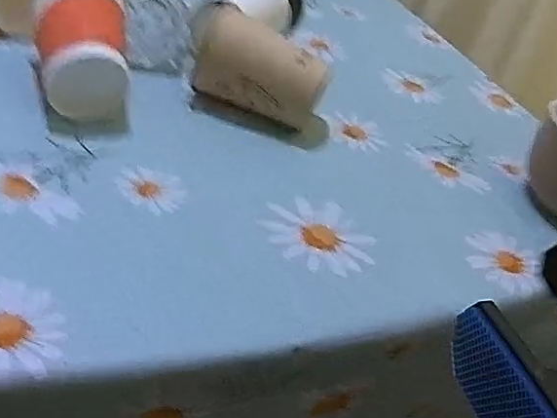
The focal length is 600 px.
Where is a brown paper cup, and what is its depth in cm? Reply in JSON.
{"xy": [248, 65], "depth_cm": 40.8}
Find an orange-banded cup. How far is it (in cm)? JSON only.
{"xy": [80, 20], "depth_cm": 37.9}
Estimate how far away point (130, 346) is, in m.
0.255
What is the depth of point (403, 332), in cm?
29.8
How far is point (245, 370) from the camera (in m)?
0.267
